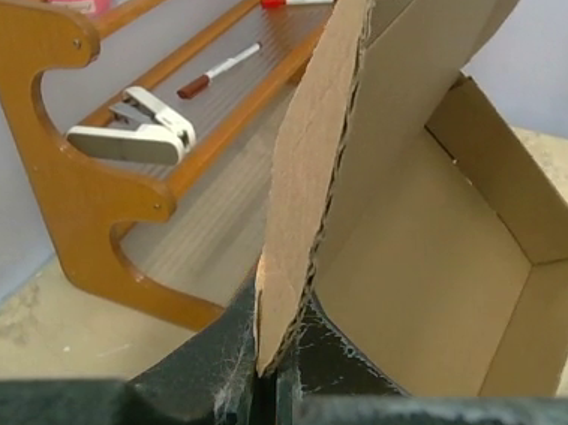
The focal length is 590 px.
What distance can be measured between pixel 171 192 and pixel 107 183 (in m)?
0.055

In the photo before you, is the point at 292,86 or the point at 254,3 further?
the point at 292,86

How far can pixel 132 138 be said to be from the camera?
19.81 inches

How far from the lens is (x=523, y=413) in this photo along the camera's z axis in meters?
0.032

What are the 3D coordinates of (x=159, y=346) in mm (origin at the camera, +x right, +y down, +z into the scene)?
(-117, 126, 562)

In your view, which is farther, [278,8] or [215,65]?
[278,8]

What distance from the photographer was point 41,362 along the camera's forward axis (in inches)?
21.69

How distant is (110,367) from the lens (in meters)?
0.546

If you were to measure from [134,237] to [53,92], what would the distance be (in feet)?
0.610

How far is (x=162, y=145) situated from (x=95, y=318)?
0.201m

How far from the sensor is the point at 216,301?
0.600 m

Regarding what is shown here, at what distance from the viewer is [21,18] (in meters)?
0.408

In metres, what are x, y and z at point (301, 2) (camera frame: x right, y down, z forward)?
(0.025, -0.287, 0.782)

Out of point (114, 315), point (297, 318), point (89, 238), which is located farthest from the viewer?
point (114, 315)

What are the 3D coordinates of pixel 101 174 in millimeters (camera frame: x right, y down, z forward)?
(-148, -31, 480)

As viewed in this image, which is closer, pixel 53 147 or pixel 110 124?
pixel 53 147

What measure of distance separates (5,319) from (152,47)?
32.8 cm

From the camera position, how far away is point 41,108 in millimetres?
468

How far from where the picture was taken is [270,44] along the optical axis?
2.295 feet

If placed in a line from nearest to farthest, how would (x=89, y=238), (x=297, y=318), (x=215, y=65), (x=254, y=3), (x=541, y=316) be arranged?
1. (x=297, y=318)
2. (x=541, y=316)
3. (x=89, y=238)
4. (x=215, y=65)
5. (x=254, y=3)

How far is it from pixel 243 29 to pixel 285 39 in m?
0.061

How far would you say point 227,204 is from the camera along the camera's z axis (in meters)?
0.712

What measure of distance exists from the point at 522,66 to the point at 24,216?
0.680 meters
